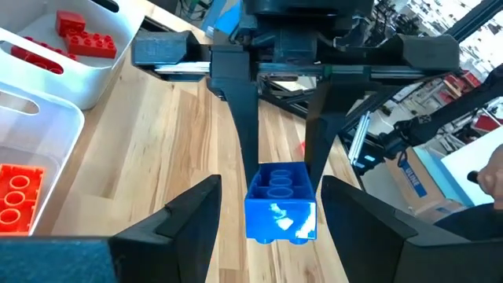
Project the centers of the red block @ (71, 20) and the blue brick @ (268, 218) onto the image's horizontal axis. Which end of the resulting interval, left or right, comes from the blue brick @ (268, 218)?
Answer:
right
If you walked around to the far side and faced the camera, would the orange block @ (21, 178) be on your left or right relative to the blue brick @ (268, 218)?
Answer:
right
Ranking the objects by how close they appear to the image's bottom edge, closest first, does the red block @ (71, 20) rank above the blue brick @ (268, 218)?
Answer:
no
